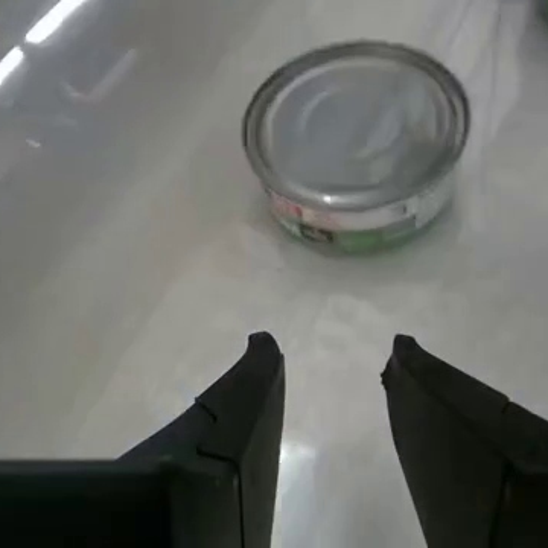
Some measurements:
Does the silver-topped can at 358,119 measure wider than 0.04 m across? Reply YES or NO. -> YES
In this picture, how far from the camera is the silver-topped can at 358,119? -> 0.19 m
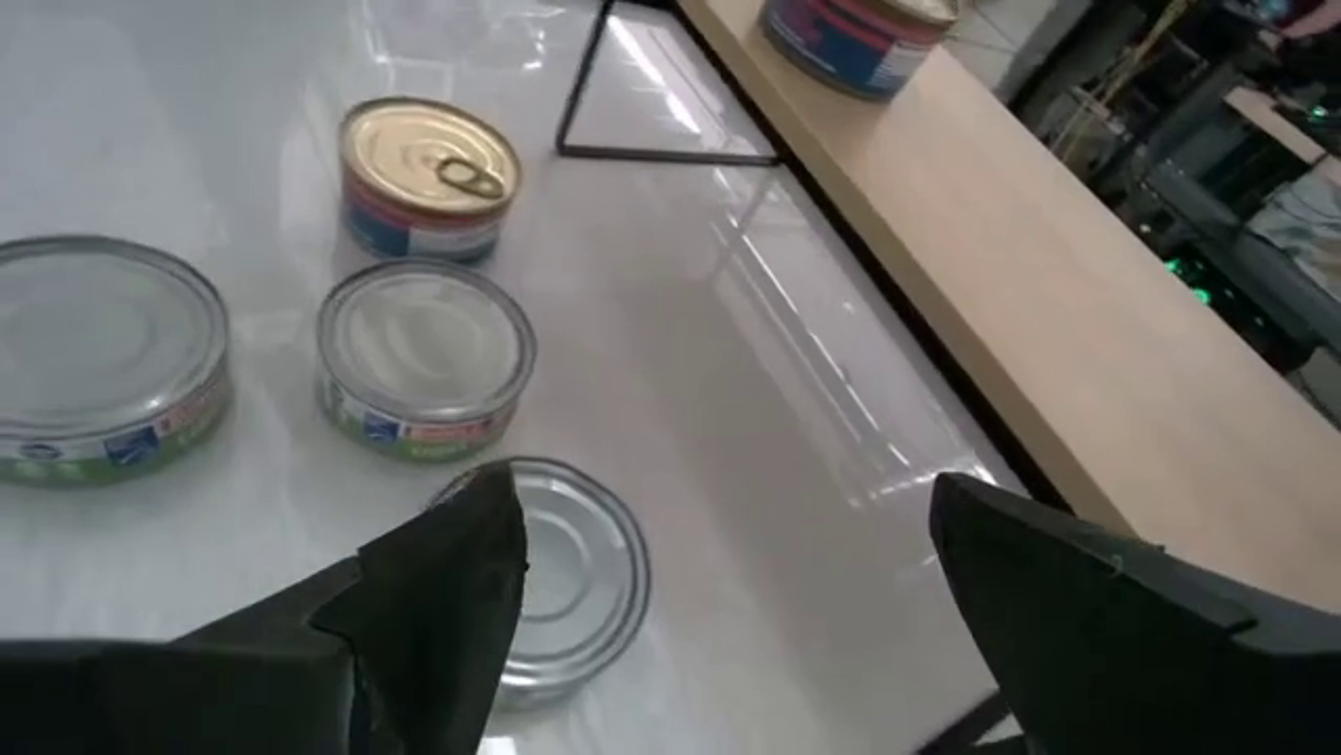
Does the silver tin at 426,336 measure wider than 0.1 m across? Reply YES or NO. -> NO
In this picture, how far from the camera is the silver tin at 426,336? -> 0.28 m
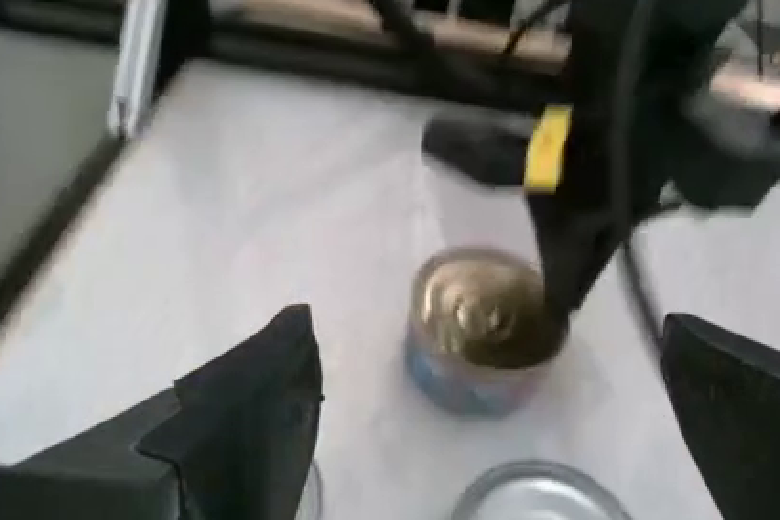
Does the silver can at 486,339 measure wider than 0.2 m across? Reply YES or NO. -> NO
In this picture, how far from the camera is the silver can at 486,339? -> 0.32 m
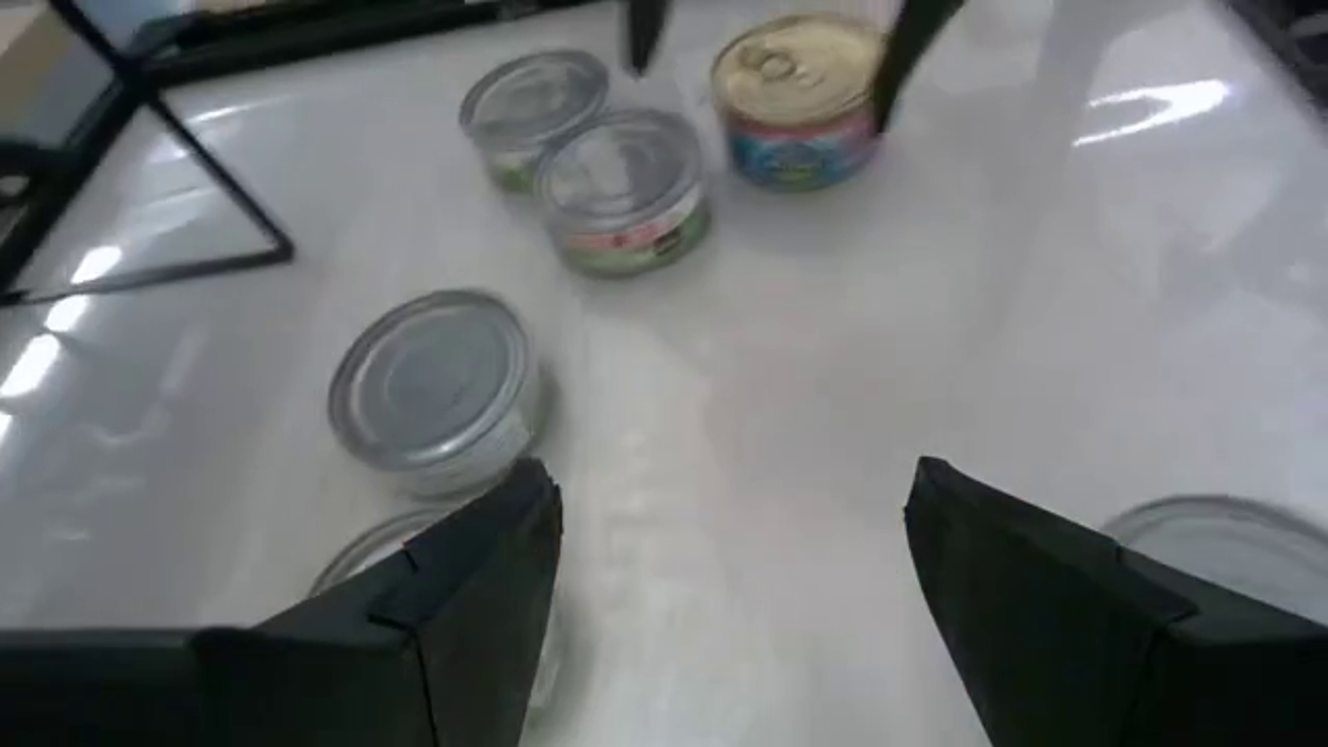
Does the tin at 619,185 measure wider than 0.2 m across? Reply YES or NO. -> NO
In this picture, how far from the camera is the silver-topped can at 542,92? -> 0.36 m
